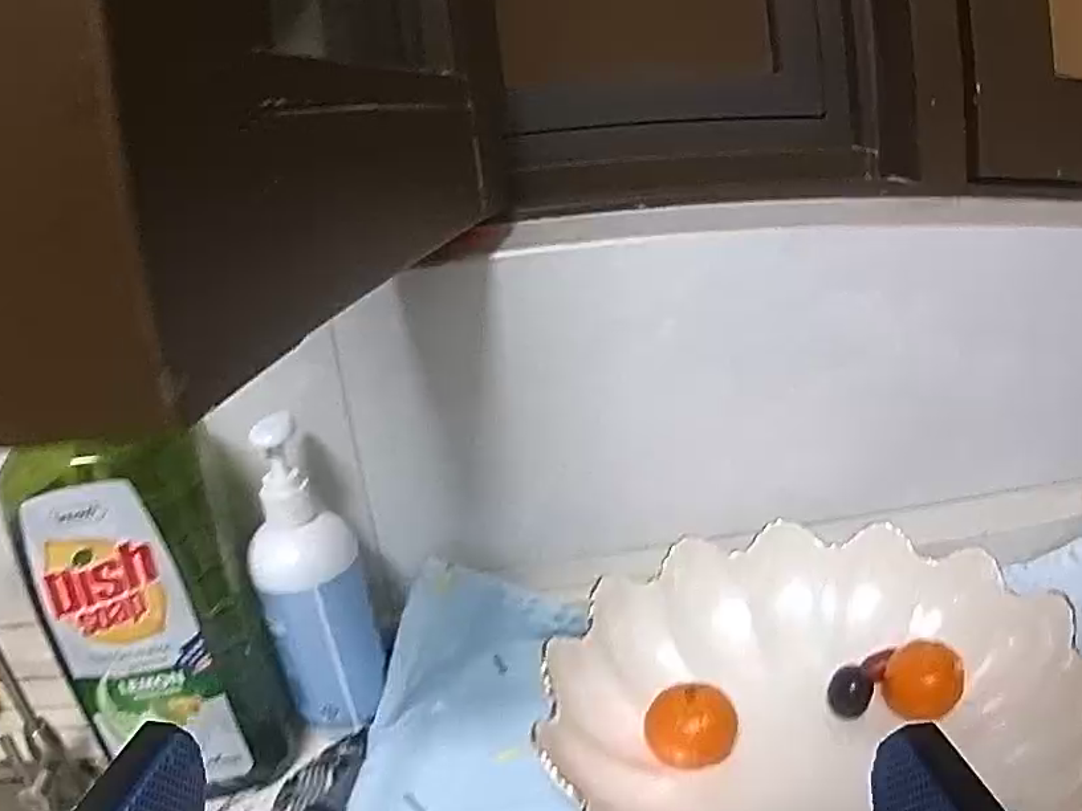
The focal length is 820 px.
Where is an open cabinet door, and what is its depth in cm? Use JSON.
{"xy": [178, 35], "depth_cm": 13.1}
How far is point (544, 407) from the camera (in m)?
0.448
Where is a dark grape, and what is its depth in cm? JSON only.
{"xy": [849, 692], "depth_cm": 40.0}
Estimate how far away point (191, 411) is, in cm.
14.7
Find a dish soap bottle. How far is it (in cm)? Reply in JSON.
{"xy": [138, 616], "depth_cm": 35.2}
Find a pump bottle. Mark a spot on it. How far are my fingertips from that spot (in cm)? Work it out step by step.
Where the fingertips would meet: pixel (536, 709), depth ≈ 13.1 cm
Pump bottle: pixel (317, 591), depth ≈ 40.2 cm
Ahead = object depth - fingertip depth = 40.2 - 13.1 = 27.1 cm
Right of the fingertips ≈ -11.1 cm
Down from the fingertips ≈ 1.3 cm
Total distance = √(ahead² + right² + down²) = √(27.1² + (-11.1)² + 1.3²) = 29.3 cm
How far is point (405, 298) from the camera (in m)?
0.415
